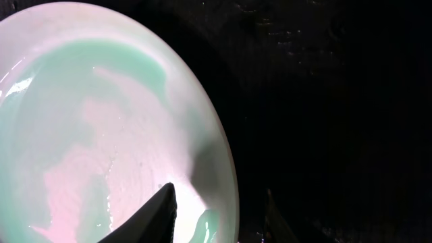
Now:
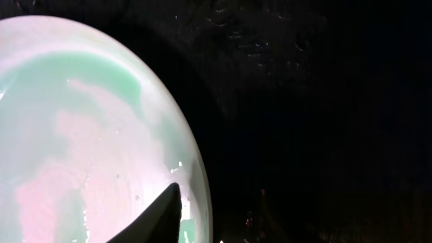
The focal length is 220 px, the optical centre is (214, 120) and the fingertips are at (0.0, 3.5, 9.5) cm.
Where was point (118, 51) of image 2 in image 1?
[145, 38]
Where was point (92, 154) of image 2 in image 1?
[117, 141]
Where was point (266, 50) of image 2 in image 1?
[298, 37]
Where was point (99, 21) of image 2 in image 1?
[125, 8]
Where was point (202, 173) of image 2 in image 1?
[230, 162]
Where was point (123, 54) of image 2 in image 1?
[149, 40]
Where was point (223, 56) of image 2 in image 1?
[252, 43]
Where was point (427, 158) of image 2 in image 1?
out of view
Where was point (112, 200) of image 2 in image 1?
[135, 187]
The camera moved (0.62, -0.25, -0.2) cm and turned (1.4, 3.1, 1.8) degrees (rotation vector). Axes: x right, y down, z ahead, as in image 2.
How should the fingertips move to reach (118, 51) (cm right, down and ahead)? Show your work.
Match in image 1: (145, 38)
Lens distortion: small
With the camera's turn undone = (145, 38) rotated by (-1.4, -3.1, -1.8) degrees = (130, 45)
Parallax in x = 130 - 118 = 12 px
Pixels from centre = 130 - 214 = -84 px
Depth = (focal length * move right - pixels from centre * move ahead) / parallax = (220 * 0.62 - (-84) * (-0.2)) / 12 = (136.4 - 16.8) / 12 = 119.6 / 12 = 10.0 cm
Right of the camera = (x - centre x) * depth / focal length = (118 - 214) * 10.0 / 220 = -4.4 cm
Down from the camera = (y - centre y) * depth / focal length = (51 - 120) * 10.0 / 220 = -3.1 cm
From the fingertips = (right, down, depth) - fingertips = (-4.4, -3.1, 10.0) - (0.0, 3.5, 9.5) = (-4.4, -6.6, 0.5) cm
Is that point where the fingertips would close? no
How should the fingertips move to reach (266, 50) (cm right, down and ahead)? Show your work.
Match in image 1: (298, 37)
Lens distortion: small
With the camera's turn undone = (298, 37) rotated by (-1.4, -3.1, -1.8) degrees = (281, 42)
Parallax in x = 281 - 266 = 15 px
Pixels from centre = 281 - 214 = 67 px
Depth = (focal length * move right - pixels from centre * move ahead) / parallax = (220 * 0.62 - 67 * (-0.2)) / 15 = (136.4 - (-13.4)) / 15 = 149.8 / 15 = 10.0 cm
Right of the camera = (x - centre x) * depth / focal length = (266 - 214) * 10.0 / 220 = 2.4 cm
Down from the camera = (y - centre y) * depth / focal length = (50 - 120) * 10.0 / 220 = -3.2 cm
From the fingertips = (right, down, depth) - fingertips = (2.4, -3.2, 10.0) - (0.0, 3.5, 9.5) = (2.4, -6.7, 0.5) cm
Is that point where the fingertips would close? no
